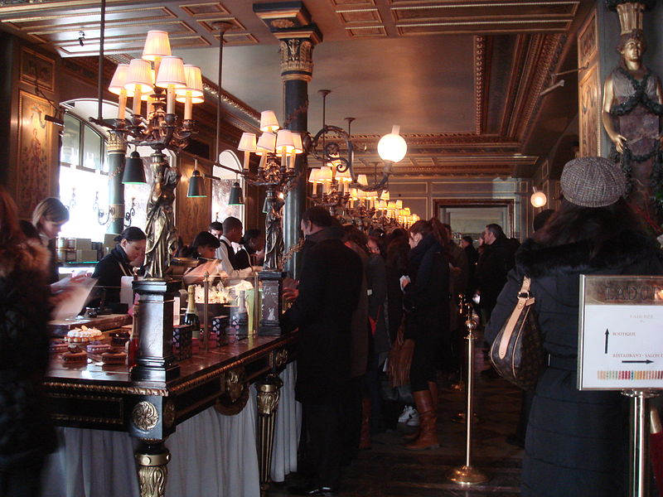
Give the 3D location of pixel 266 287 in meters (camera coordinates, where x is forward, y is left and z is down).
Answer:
(3.88, 0.39, 0.23)

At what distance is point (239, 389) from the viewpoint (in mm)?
3078

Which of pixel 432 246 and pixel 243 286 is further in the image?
pixel 432 246

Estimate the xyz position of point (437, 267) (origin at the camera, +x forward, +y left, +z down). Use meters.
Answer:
(5.01, -0.83, 0.15)

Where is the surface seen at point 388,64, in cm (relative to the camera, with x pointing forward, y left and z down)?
(880, -78, -253)

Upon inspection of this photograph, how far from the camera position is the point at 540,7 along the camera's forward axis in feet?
17.9

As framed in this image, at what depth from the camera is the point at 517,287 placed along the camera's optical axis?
2111 mm

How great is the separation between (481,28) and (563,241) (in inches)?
168

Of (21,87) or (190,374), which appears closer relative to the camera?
(190,374)

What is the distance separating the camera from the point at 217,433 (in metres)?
3.12

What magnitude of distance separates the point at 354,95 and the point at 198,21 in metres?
4.83

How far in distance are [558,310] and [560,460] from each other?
48 centimetres

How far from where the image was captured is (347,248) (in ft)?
12.6

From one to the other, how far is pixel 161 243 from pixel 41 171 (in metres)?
5.15

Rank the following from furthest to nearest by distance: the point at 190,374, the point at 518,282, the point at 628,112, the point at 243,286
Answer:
the point at 628,112
the point at 243,286
the point at 190,374
the point at 518,282

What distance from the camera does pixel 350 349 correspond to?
4098 millimetres

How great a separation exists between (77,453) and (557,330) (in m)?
1.90

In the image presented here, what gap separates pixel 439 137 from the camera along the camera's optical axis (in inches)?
552

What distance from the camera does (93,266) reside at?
30.3 feet

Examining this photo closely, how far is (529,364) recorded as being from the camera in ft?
6.64

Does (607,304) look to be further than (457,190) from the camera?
No

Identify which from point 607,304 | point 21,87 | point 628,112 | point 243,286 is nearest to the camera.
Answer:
point 607,304

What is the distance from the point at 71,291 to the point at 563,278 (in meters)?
1.61
